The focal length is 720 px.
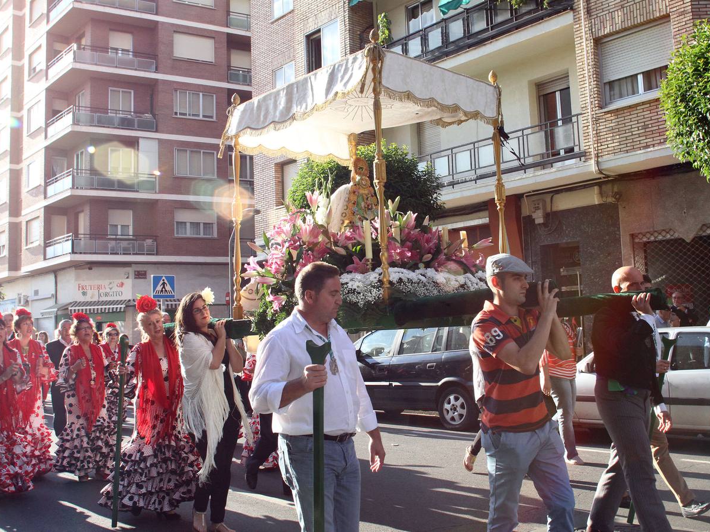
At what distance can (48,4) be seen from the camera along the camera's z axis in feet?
116

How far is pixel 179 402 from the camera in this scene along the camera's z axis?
6.50 metres

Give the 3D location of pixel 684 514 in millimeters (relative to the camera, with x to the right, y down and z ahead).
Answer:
(2596, 1958, 5680)

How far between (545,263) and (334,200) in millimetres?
10783

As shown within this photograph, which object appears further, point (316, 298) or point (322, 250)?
point (322, 250)

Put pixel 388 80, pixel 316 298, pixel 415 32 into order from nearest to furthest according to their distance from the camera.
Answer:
1. pixel 316 298
2. pixel 388 80
3. pixel 415 32

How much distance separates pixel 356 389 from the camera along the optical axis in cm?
395

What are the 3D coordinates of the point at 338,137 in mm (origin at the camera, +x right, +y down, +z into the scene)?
(-197, -1500, 8382)

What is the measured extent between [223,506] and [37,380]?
376 cm

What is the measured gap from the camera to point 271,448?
769cm

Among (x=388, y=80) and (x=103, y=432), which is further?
(x=103, y=432)

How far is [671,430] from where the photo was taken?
9445 millimetres

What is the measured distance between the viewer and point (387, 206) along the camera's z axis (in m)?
6.81

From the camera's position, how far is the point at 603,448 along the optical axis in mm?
9282

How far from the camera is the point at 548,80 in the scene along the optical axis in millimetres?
16486

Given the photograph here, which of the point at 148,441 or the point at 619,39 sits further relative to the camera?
the point at 619,39

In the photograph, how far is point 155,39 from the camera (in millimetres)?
34149

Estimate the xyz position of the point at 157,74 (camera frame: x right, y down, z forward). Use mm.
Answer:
(-9194, -8945, 33433)

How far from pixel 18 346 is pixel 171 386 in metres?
3.00

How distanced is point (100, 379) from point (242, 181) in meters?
27.0

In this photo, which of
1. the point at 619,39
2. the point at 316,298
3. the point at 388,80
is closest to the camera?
the point at 316,298

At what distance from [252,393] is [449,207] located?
1438 centimetres

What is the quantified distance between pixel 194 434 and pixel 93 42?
3140cm
